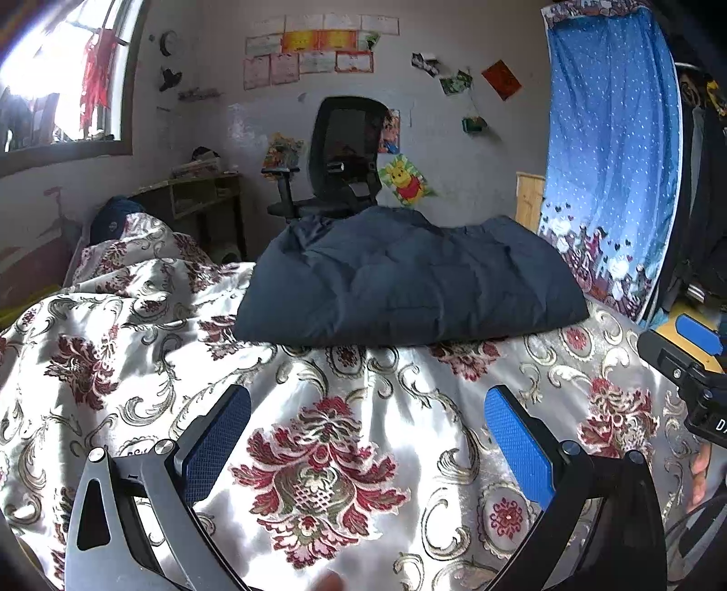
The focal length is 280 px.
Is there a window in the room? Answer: Yes, there is.
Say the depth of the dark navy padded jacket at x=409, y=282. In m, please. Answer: around 0.333 meters
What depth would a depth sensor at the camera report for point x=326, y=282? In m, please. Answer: around 0.340 meters
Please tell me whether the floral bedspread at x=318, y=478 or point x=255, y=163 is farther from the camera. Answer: point x=255, y=163
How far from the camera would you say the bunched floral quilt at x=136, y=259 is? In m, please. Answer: around 0.511 meters
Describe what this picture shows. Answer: A dark padded item lies on a shiny floral bedspread in a bedroom, with gripper fingers in the foreground and a chair, papers on the wall and a curtain behind.
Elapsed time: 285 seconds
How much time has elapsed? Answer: 285 seconds have elapsed.
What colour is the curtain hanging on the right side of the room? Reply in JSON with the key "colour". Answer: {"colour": "blue"}
